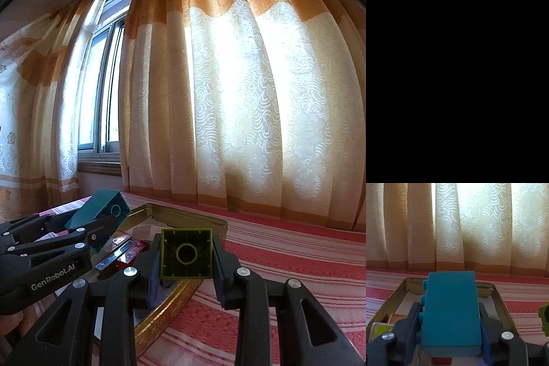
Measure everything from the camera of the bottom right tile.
What's the distance from my viewpoint to the gold-rimmed metal tray seen at <498, 296>? Measure in meters.
~0.285 m
Which one is closer up, the long teal building brick seen at <452, 309> or the red block seen at <442, 360>?
the long teal building brick
Find the depth of the spot at <518, 215>. Measure in meters.
~0.466 m
